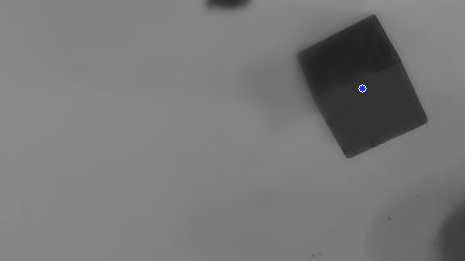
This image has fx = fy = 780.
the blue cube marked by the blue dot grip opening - 4.8 cm
